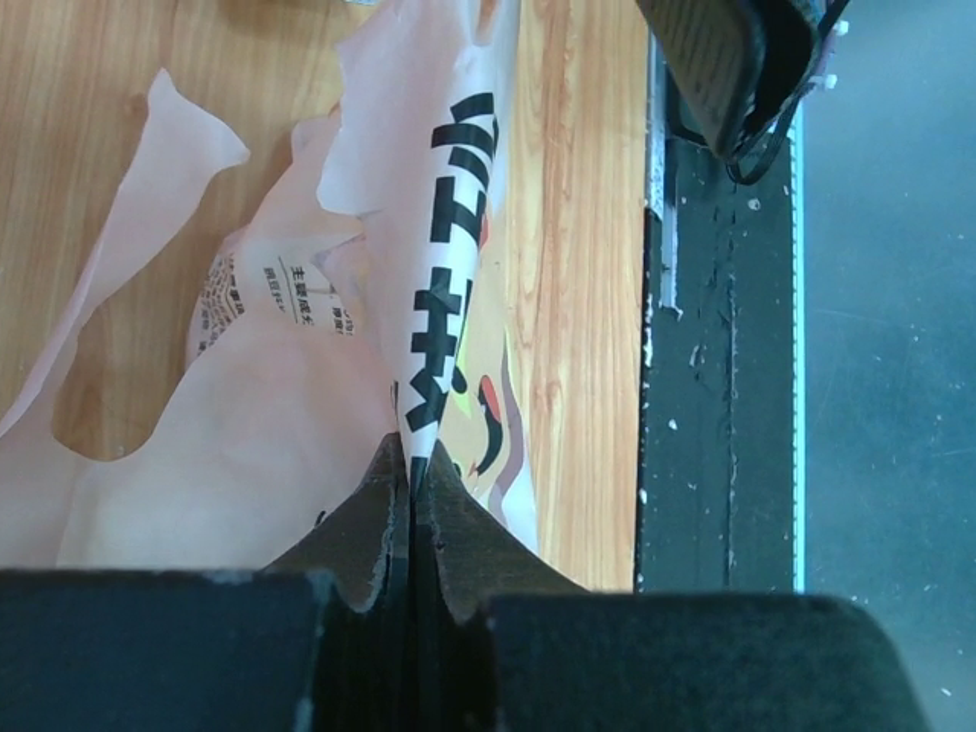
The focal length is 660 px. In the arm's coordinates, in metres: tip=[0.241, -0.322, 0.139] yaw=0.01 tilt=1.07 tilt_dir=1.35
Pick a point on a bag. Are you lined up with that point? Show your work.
Bag: pixel (346, 342)
Where the gripper would land, going straight down: (289, 453)
Error right in the image ≈ -0.008 m, ignoring height (the point only appears right of the landing spot because of the viewpoint)
Error up in the image ≈ 0.029 m
Image right, in the arm's axes = (cos(yaw), sin(yaw)) = (cos(0.01), sin(0.01)) = (1.000, 0.010)
Image up, in the arm's axes = (-sin(yaw), cos(yaw)) = (-0.010, 1.000)
Move = error right × image right + error up × image up = -0.008 × (1.000, 0.010) + 0.029 × (-0.010, 1.000) = (-0.008, 0.029) m
Target = tip + move = (0.241, -0.322) + (-0.008, 0.029) = (0.233, -0.293) m
Length of the move = √((-0.008)² + 0.029²) = 0.030 m
Lined up (within 0.02 m)? 0.030 ≥ 0.02, so no
